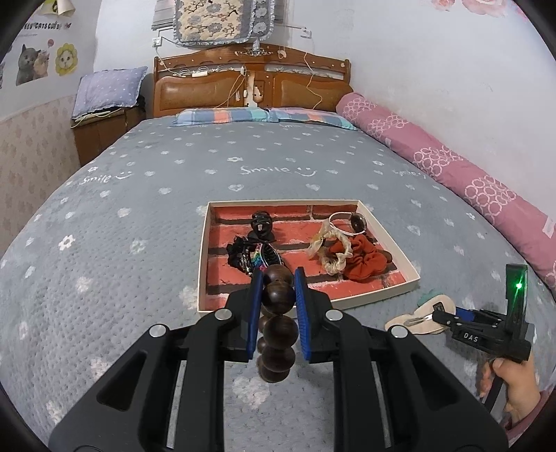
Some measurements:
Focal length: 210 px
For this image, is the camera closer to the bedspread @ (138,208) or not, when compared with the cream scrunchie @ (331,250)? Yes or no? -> no
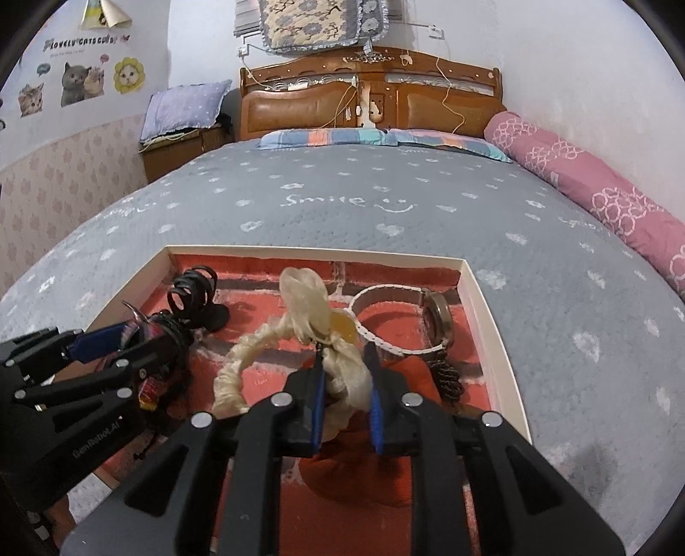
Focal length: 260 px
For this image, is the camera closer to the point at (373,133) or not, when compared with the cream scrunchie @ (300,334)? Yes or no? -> no
